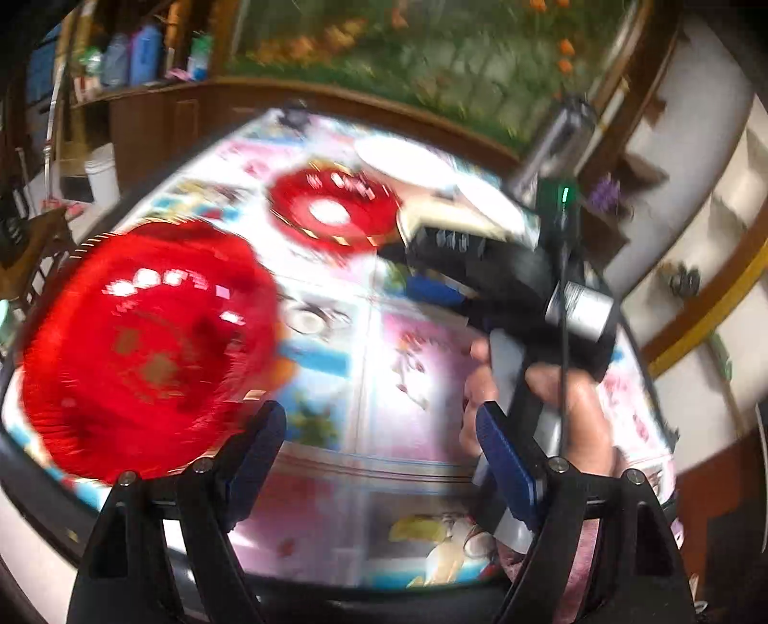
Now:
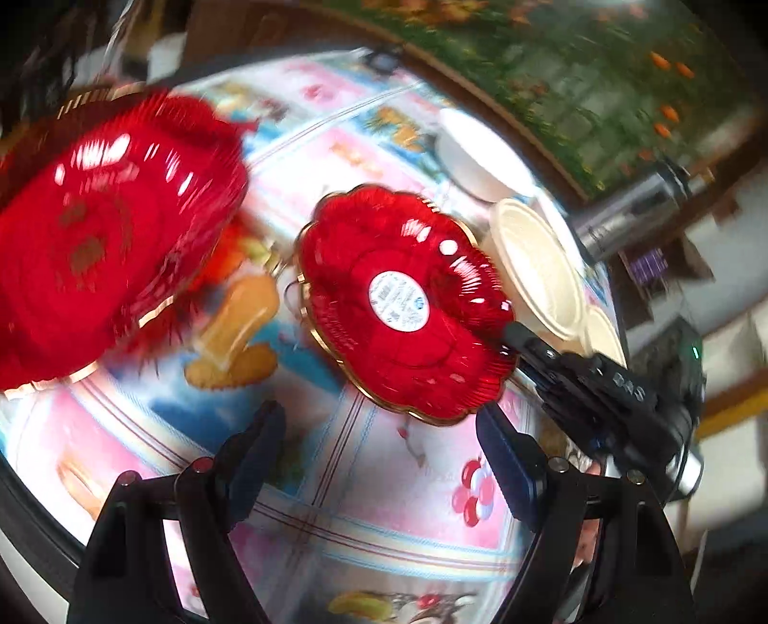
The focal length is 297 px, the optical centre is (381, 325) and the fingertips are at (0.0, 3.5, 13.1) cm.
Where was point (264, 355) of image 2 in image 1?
[283, 365]
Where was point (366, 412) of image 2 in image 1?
[369, 380]
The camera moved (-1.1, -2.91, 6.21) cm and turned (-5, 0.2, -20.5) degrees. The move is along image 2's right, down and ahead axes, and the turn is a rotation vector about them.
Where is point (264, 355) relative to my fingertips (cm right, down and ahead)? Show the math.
Same point in image 1: (283, 365)
Lens distortion: small
Without the rotation = (283, 365) rotated by (5, -0.2, 20.5) degrees = (279, 303)
Parallax in y = 303 − 355 = -52 px
Pixels from centre = 303 − 325 = -22 px
Depth = (focal length × move down − pixels from centre × move ahead) ÷ parallax = (297 × (-2.91) − (-22) × 6.21) ÷ (-52) = (-864.27 − (-136.62)) ÷ (-52) = -727.65 ÷ (-52) = 14.0 cm
Right of the camera ≈ -5.9 cm
Down from the camera ≈ 1.5 cm
Offset = (right, down, depth) − fingertips = (-5.9, 1.5, 14.0) − (0.0, 3.5, 13.1) = (-5.9, -2.0, 0.9) cm
Between the fingers? no
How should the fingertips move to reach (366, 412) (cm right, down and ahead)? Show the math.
Same point in image 1: (369, 380)
Lens distortion: small
Without the rotation = (369, 380) rotated by (5, -0.2, 20.5) degrees = (354, 346)
Parallax in y = 346 − 412 = -66 px
Pixels from centre = 346 − 325 = 21 px
Depth = (focal length × move down − pixels from centre × move ahead) ÷ parallax = (297 × (-2.91) − 21 × 6.21) ÷ (-66) = (-864.27 − 130.41) ÷ (-66) = -994.68 ÷ (-66) = 15.1 cm
Right of the camera ≈ -0.8 cm
Down from the camera ≈ 4.6 cm
Offset = (right, down, depth) − fingertips = (-0.8, 4.6, 15.1) − (0.0, 3.5, 13.1) = (-0.8, 1.1, 2.0) cm
Between the fingers? no
